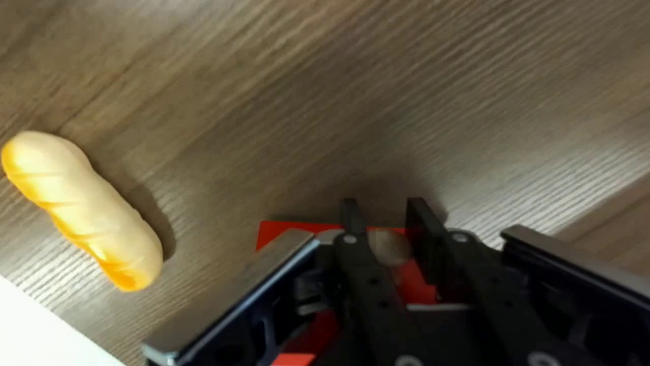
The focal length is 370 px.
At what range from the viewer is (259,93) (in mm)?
190

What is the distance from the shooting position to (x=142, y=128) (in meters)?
0.197

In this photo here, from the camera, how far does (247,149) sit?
0.203 metres

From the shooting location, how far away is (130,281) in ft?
0.685

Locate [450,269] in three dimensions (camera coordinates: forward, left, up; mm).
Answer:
(112, -37, -25)

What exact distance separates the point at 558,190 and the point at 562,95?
0.056 meters

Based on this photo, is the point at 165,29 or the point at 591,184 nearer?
the point at 165,29

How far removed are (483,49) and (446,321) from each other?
14.4cm

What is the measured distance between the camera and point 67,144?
0.629 ft

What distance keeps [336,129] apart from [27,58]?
0.508ft

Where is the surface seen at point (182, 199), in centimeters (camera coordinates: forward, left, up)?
(21.5, 8.3, -0.9)

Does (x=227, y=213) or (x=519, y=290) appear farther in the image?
(x=227, y=213)

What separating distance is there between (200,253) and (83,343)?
0.381ft

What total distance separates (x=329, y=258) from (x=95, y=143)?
0.153 m

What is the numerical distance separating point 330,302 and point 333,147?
0.100 meters

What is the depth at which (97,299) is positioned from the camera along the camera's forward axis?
24.3cm

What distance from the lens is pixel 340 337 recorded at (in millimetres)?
87

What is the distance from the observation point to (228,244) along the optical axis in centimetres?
22.8

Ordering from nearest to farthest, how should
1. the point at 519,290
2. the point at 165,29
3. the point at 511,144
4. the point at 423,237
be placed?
the point at 519,290 → the point at 423,237 → the point at 165,29 → the point at 511,144

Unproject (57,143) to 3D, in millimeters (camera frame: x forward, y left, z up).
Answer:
(187, 134, 20)

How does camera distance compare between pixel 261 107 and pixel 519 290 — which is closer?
pixel 519 290

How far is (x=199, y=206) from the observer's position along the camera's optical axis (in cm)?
21.7

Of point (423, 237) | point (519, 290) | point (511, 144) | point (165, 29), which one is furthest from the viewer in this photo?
point (511, 144)
